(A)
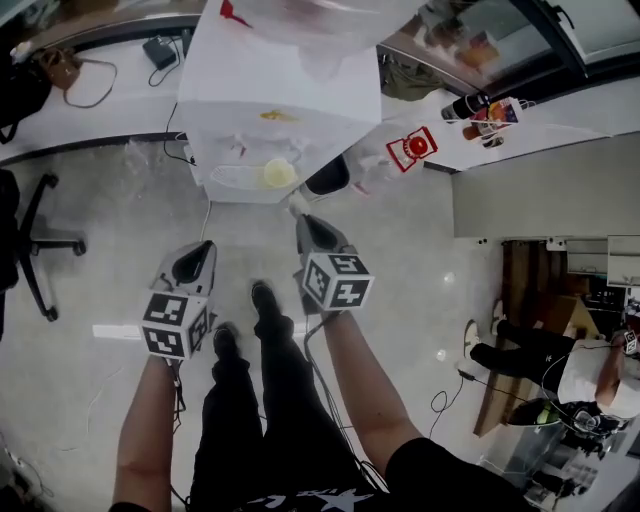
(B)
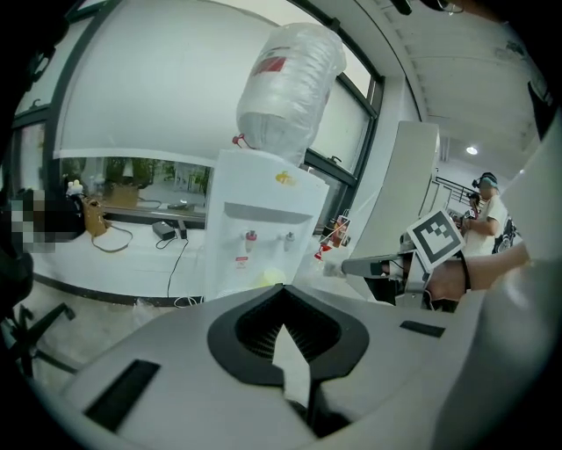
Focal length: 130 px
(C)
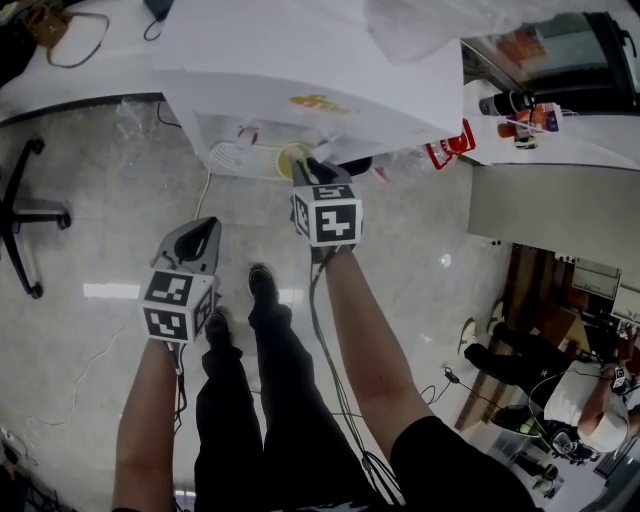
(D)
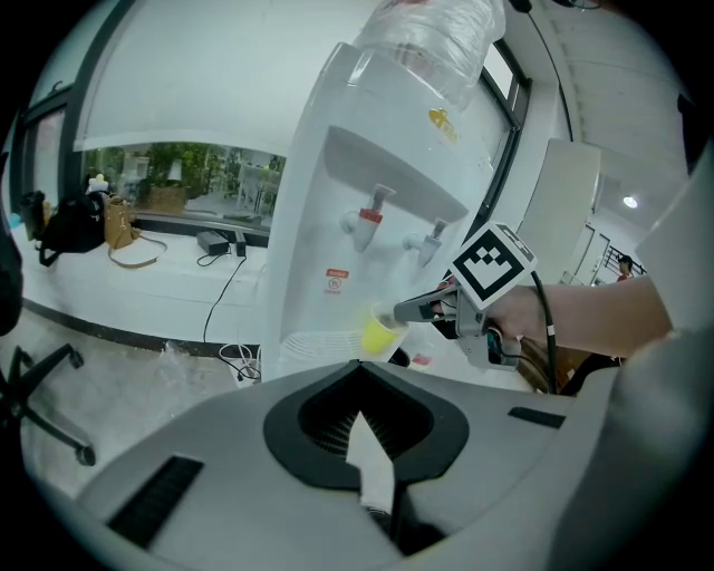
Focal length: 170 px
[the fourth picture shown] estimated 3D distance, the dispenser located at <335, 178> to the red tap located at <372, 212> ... 6 centimetres
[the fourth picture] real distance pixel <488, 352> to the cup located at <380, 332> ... 18 centimetres
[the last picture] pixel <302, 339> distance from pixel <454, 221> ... 33 centimetres
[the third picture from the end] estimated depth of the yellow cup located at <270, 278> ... 41 centimetres
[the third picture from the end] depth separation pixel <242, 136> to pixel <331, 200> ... 117 centimetres
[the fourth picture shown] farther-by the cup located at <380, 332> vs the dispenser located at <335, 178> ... 12 centimetres
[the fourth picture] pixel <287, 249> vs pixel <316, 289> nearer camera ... Pixel <287, 249>
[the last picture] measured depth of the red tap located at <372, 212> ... 17 centimetres
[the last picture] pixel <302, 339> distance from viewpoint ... 27 centimetres
